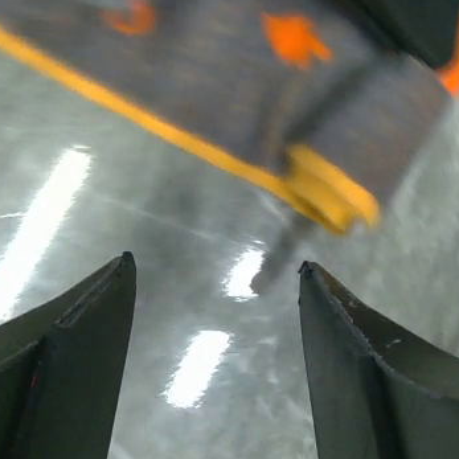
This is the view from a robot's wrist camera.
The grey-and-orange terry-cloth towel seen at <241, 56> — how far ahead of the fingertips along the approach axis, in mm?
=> 138 mm
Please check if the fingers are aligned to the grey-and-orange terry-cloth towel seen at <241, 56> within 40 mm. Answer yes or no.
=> yes
